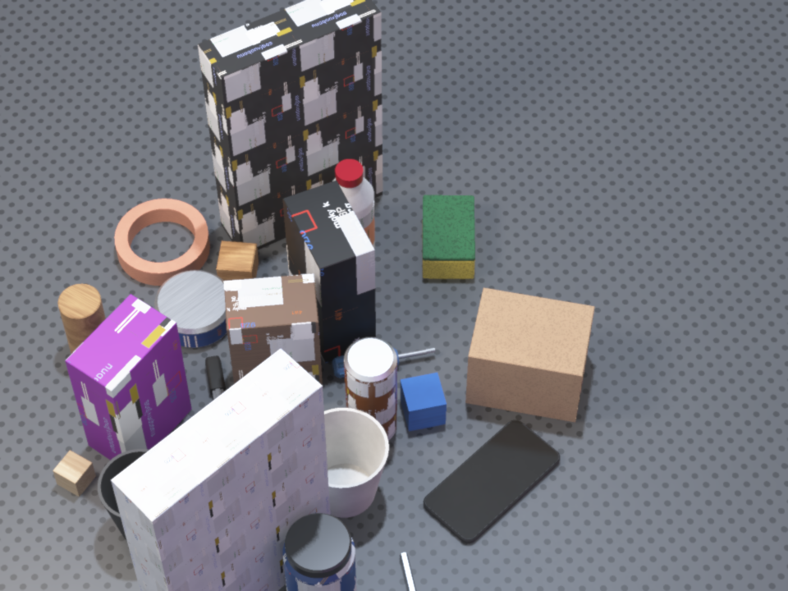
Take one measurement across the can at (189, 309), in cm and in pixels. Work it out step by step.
True span ≈ 8.7 cm
Edges: (187, 271), (192, 347)
Span in pixels = √((192 − 187)² + (347 − 271)²) = 76 px
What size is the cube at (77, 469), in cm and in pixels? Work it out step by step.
True span ≈ 3.7 cm
Edges: (63, 487), (86, 458)
Span in pixels = √((86 − 63)² + (487 − 458)²) = 37 px
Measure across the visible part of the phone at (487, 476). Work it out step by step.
True span ≈ 7.0 cm
Edges: (469, 456), (514, 505)
Span in pixels = √((514 − 469)² + (505 − 456)²) = 67 px
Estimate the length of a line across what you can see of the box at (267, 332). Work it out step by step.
True span ≈ 9.1 cm
Edges: (228, 336), (319, 329)
Span in pixels = √((319 − 228)² + (336 − 329)²) = 91 px
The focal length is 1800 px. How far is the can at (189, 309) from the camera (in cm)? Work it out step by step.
Depth = focal length × true span / span in pixels = 1800 × 8.7 / 76 = 206.1 cm
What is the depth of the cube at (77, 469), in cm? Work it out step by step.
Depth = focal length × true span / span in pixels = 1800 × 3.7 / 37 = 180.0 cm
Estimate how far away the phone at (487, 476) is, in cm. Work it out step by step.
Depth = focal length × true span / span in pixels = 1800 × 7.0 / 67 = 188.1 cm
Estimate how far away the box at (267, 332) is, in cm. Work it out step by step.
Depth = focal length × true span / span in pixels = 1800 × 9.1 / 91 = 180.0 cm
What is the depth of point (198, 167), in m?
2.112
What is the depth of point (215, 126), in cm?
189.4
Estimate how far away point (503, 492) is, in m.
1.853
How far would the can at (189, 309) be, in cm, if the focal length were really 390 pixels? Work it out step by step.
Depth = focal length × true span / span in pixels = 390 × 8.7 / 76 = 44.6 cm
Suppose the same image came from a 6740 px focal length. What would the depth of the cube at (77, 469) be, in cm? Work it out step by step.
Depth = focal length × true span / span in pixels = 6740 × 3.7 / 37 = 674.0 cm
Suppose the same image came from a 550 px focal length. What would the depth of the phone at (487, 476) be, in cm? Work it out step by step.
Depth = focal length × true span / span in pixels = 550 × 7.0 / 67 = 57.5 cm
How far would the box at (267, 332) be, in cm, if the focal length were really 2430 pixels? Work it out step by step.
Depth = focal length × true span / span in pixels = 2430 × 9.1 / 91 = 243.0 cm
